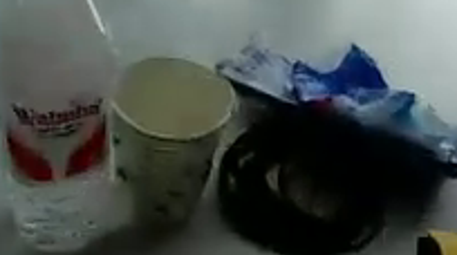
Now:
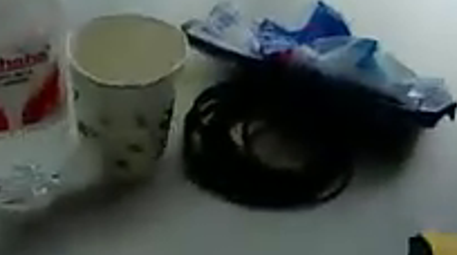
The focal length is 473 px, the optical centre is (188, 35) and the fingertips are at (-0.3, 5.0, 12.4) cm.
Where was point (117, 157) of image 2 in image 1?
[156, 202]
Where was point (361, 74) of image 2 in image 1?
[397, 125]
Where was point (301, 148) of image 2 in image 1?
[334, 195]
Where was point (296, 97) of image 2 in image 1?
[332, 144]
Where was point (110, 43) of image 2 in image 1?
[156, 91]
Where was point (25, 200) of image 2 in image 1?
[59, 242]
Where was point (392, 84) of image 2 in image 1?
[425, 135]
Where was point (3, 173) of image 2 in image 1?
[38, 215]
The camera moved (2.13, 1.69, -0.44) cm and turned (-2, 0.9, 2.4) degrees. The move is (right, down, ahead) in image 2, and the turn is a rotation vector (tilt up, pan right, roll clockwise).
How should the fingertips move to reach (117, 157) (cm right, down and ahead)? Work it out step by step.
Same point in image 1: (156, 202)
Lens distortion: small
Corrected for the turn = (156, 202) rotated by (2, -0.9, -2.4) degrees = (156, 185)
Disparity in x = 156 - 117 = 39 px
Pixels from centre = 156 - 188 = -32 px
Depth = (focal length * move right - pixels from centre * move ahead) / disparity = (473 * 2.13 - (-32) * (-0.44)) / 39 = (1007.49 - 14.08) / 39 = 993.41 / 39 = 25.5 cm
Right of the camera ≈ -4.0 cm
Down from the camera ≈ 6.8 cm
From the fingertips = (right, down, depth) - fingertips = (-4.0, 6.8, 25.5) - (-0.3, 5.0, 12.4) = (-3.7, 1.8, 13.1) cm
Would the fingertips close on that exact spot? no
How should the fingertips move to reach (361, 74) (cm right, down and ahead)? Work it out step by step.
Same point in image 1: (397, 125)
Lens distortion: too large to triangulate
Estimated depth ≈ 28.6 cm
Right of the camera ≈ 11.0 cm
Down from the camera ≈ 2.5 cm
From the fingertips = (right, down, depth) - fingertips = (11.0, 2.5, 28.6) - (-0.3, 5.0, 12.4) = (11.3, -2.5, 16.2) cm
Would the fingertips close on that exact spot? no
